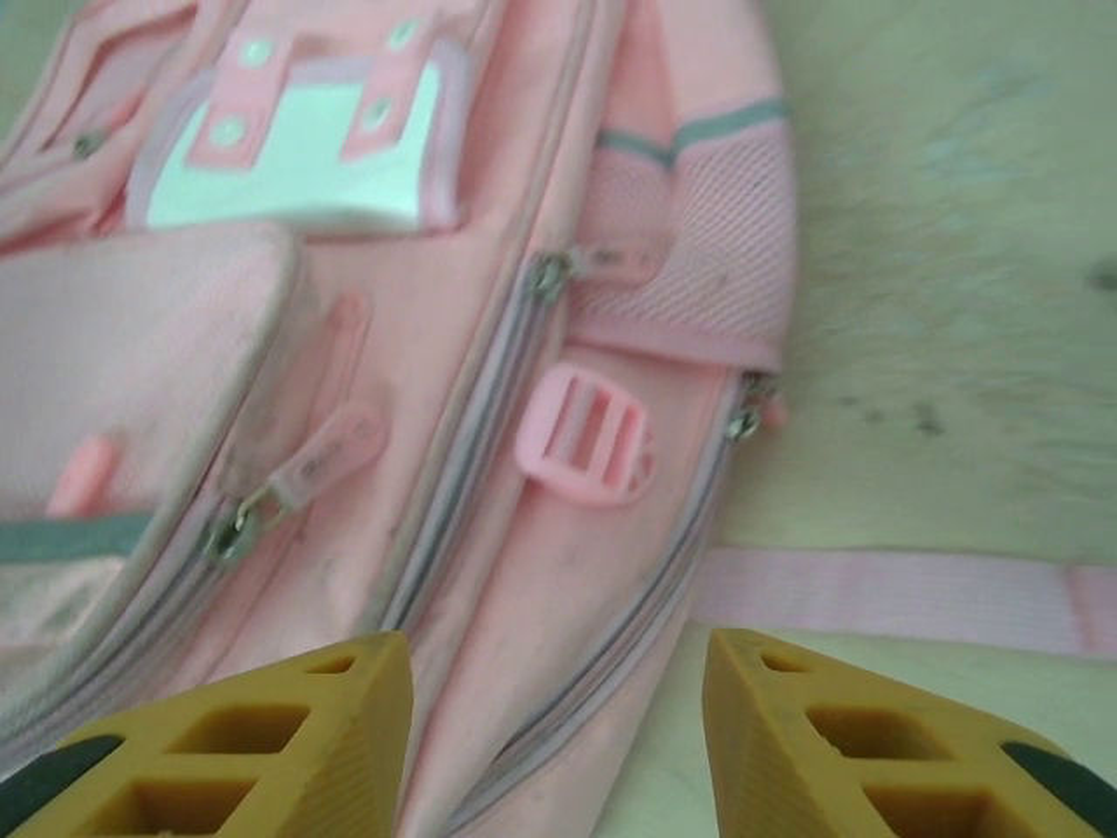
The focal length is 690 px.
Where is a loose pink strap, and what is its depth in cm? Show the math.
Position in the image: (890, 594)
Edges: (904, 637), (912, 552)
Span in pixels = √((912 - 904)² + (637 - 552)²) = 85 px
Physical span ≈ 2.6 cm
Distance = focal length · physical span / span in pixels = 690 · 2.6 / 85 = 21.1 cm
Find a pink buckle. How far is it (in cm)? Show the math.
Position in the image: (590, 437)
Edges: (527, 409), (650, 470)
Span in pixels = √((650 - 527)² + (470 - 409)²) = 137 px
Physical span ≈ 3.8 cm
Distance = focal length · physical span / span in pixels = 690 · 3.8 / 137 = 19.1 cm
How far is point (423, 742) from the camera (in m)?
0.161
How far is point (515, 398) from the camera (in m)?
0.177
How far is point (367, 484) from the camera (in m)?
0.163
